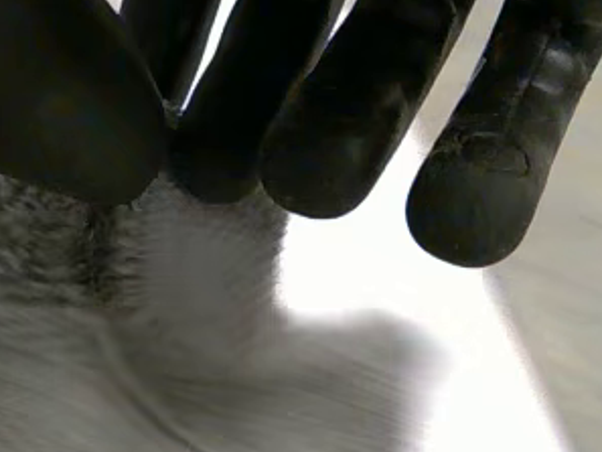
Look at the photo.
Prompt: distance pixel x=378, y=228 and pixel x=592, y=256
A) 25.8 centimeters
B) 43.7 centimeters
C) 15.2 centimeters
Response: A)

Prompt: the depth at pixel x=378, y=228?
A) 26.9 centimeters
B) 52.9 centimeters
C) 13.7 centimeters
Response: B)

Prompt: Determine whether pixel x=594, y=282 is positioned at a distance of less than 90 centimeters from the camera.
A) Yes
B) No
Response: A)

